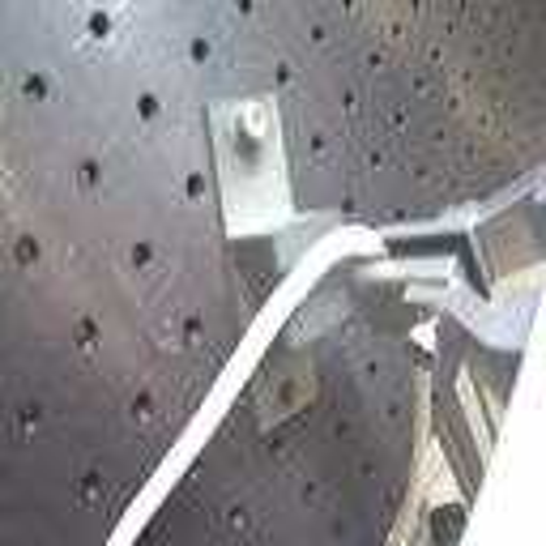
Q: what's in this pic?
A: A blurry close-up of a dark surface with rows of holes, with a metal bracket on it, a white cable running across, and some grey metal-looking parts on the right.
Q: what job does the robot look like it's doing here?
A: It's probably handling or routing the white cable near the bracket, though a single frame can't confirm it.
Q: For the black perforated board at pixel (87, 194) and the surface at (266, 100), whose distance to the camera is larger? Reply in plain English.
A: The farther one is the surface at (266, 100).
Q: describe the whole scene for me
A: A dark panel with a grid of holes fills most of the background, and a light grey metal bracket sits against it with a screw at its upper end. A thick white cable curves up from the bottom left to the grey parts on the right, where a bit of red shows at its end. The image is soft and there's a bright white area in the lower right corner.
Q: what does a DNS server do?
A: Translates domain names into IP addresses
